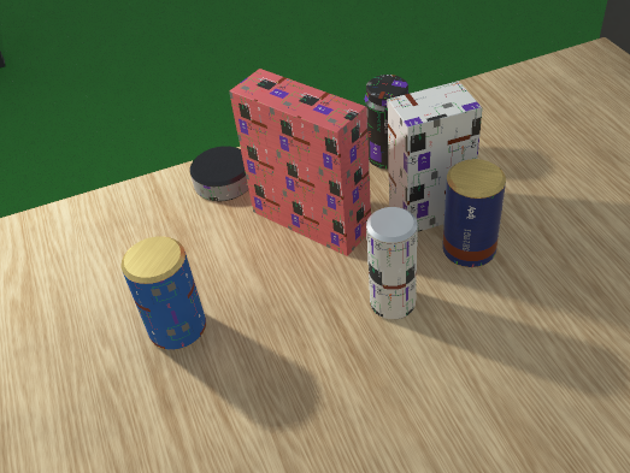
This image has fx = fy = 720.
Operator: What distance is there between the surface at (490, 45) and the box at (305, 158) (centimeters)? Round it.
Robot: Around 205 centimeters.
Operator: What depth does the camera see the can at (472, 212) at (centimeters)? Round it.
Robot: Around 79 centimeters.
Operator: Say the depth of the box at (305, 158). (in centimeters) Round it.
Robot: 82 centimeters, roughly.
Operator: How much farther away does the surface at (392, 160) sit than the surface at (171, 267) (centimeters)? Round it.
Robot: Roughly 14 centimeters.
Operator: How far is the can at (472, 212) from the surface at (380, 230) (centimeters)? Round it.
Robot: About 13 centimeters.
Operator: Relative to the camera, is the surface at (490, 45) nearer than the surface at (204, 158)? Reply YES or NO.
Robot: NO.
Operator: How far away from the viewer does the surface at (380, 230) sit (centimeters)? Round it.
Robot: Its depth is about 73 centimeters.
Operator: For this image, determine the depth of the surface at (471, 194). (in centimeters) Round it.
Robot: Approximately 78 centimeters.
